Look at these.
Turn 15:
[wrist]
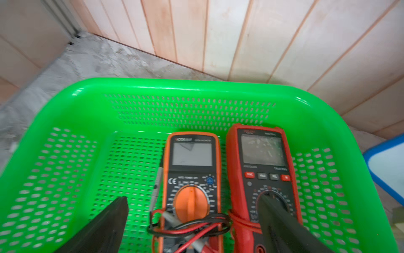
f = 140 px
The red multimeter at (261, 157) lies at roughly eighteen centimetres from the camera.
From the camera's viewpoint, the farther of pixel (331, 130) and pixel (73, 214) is pixel (73, 214).
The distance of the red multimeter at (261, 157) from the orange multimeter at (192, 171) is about nine centimetres.
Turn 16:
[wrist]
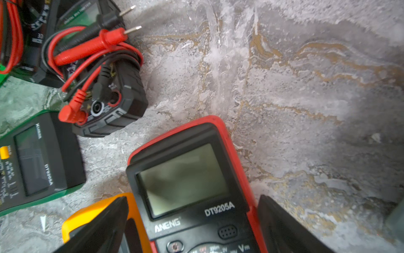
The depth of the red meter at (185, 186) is ten centimetres.
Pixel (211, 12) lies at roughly thirteen centimetres from the camera.
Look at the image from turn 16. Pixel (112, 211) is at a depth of eight centimetres.
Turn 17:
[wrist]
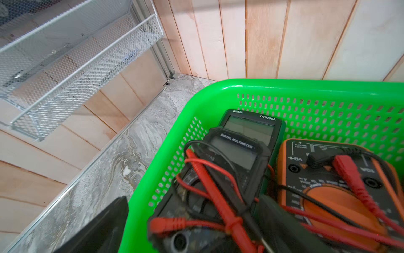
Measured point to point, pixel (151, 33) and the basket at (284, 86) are thirty-two centimetres apart.
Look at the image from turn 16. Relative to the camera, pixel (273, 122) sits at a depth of twelve centimetres.
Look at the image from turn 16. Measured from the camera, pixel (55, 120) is fifteen centimetres away.
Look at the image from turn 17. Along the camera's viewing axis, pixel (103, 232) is seven centimetres out.
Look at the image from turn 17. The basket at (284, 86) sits eighteen centimetres from the camera.
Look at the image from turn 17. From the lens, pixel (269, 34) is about twenty-six centimetres away.
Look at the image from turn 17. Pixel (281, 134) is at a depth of eighteen centimetres.
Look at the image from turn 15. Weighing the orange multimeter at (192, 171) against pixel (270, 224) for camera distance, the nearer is pixel (270, 224).
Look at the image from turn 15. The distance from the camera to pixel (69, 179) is twenty centimetres.
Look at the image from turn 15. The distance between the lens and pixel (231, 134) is twenty centimetres.
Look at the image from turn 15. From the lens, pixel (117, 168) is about twenty-four centimetres away.
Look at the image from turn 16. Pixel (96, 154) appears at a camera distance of sixteen centimetres.
